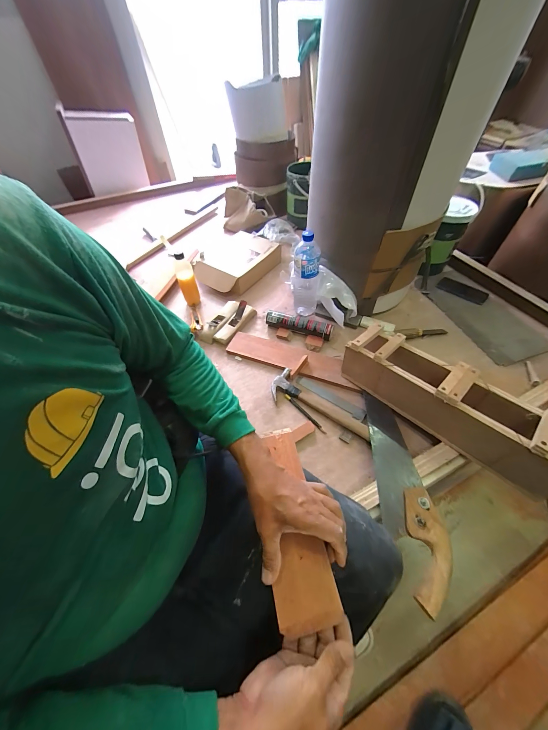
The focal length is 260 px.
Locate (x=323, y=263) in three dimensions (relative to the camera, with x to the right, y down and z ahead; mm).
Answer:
(148, -306, 777)

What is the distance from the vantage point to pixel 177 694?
0.285 metres

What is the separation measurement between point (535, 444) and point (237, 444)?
0.478 meters

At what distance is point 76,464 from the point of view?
20.2 centimetres

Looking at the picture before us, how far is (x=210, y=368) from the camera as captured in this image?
1.372ft

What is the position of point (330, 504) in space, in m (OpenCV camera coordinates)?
(0.083, 0.205, 0.377)

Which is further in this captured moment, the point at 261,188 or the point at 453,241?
the point at 261,188

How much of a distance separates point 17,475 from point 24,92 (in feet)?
6.314

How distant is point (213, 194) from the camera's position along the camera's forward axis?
1356mm

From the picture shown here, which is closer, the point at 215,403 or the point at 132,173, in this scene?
the point at 215,403

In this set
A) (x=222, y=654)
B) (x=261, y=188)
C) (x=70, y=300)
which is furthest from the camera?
(x=261, y=188)

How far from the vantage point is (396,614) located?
0.671m

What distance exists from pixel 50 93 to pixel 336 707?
2.175 m

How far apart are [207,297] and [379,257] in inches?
23.18

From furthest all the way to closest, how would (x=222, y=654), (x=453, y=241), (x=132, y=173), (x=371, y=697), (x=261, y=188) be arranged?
(x=132, y=173) > (x=261, y=188) > (x=453, y=241) > (x=371, y=697) > (x=222, y=654)

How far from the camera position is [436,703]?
1.793 feet

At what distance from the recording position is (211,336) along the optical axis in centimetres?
80.8

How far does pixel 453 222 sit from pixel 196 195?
1.220 metres

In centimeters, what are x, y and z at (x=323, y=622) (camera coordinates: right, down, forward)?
(6.2, 32.6, 32.6)

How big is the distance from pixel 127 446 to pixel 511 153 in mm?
1486

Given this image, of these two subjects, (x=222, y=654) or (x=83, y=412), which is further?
(x=222, y=654)

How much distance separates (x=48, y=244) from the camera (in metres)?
0.181

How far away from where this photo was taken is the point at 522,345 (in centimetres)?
72.7
